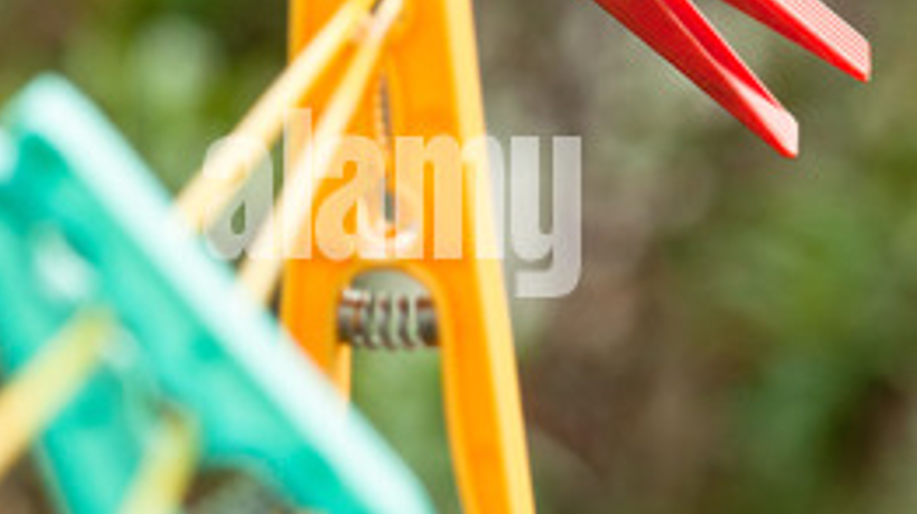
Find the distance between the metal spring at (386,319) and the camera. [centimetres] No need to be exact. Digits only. 35
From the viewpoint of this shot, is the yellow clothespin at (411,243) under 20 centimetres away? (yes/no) No.
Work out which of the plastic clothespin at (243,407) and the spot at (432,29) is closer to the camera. plastic clothespin at (243,407)
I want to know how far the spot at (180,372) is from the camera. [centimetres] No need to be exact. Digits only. 29
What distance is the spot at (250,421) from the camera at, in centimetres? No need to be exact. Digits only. 29
